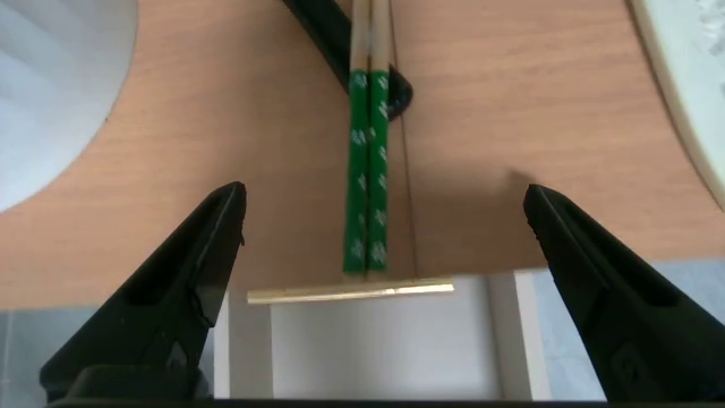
Query: Depth of the black utensil @ (329, 33) from the viewer?
Result: It's 16.3cm away.
Query: How far is point (58, 202) from where the picture was taken?
Result: It's about 17.0cm away.
Query: Looking at this photo, what's the depth of point (549, 65)?
Result: Approximately 15.6cm.
Query: How far away does point (421, 193) sit from the point where this was shot?
Result: Close to 15.4cm.
Query: Give me the range from the camera to point (460, 56).
Result: Roughly 16.7cm from the viewpoint.
Query: Could you estimate how far point (363, 88) is from the camera?
Result: Around 14.6cm.
Query: Report the depth value at point (581, 198).
Result: 14.3cm, roughly.
